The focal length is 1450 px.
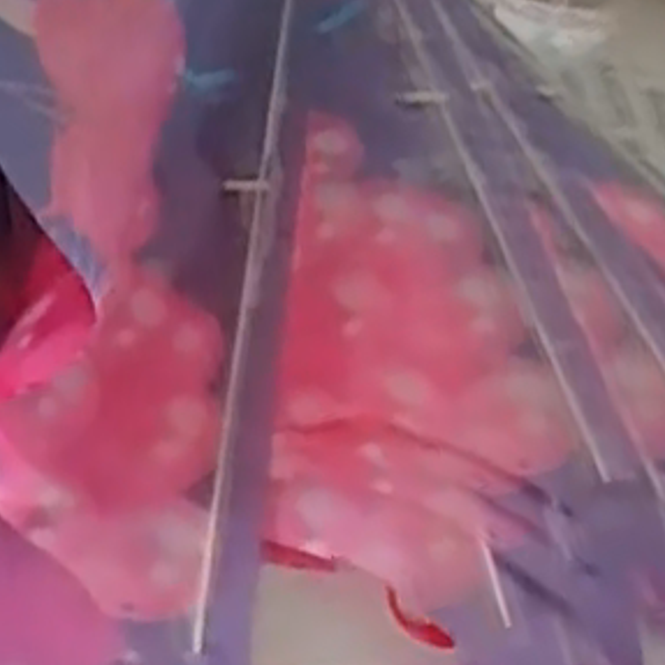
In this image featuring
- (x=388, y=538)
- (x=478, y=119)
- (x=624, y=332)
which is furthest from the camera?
(x=478, y=119)

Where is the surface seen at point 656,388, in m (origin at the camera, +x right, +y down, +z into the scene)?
(0.110, 0.018, 0.501)

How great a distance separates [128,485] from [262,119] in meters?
0.166

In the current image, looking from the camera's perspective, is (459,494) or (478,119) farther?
(478,119)

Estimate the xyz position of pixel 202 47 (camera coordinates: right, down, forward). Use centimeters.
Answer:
(-5.3, -11.5, 57.9)

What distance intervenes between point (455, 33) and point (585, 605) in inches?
10.40

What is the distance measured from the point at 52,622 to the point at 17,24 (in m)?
0.182

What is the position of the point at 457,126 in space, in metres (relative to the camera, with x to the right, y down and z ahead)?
(0.049, -0.081, 0.569)

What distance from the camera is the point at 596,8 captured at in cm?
65.5

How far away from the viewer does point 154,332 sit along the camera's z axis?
0.518 m

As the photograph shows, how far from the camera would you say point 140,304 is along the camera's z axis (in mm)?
530

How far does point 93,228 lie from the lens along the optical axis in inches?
16.38

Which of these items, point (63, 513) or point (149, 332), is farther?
point (149, 332)

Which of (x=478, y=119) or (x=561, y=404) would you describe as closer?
(x=561, y=404)

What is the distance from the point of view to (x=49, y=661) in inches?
17.11

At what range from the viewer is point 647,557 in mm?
463

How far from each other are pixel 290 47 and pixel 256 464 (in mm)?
201

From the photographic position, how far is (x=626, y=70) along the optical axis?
66.4cm

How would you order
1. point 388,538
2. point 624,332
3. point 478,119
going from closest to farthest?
point 388,538, point 624,332, point 478,119

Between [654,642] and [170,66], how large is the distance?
24.5 centimetres

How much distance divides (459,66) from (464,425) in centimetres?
18.5

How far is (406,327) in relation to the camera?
0.505 metres

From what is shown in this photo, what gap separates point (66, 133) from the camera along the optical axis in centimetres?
42.3
